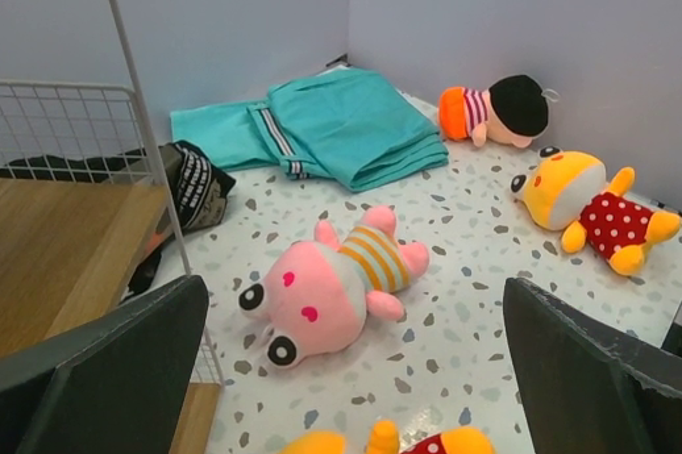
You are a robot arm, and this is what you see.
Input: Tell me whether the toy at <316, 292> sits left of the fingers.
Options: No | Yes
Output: Yes
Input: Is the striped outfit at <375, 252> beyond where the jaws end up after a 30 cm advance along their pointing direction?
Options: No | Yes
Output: No
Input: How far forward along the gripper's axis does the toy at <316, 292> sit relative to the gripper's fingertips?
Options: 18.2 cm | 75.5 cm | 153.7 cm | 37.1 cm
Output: 18.2 cm
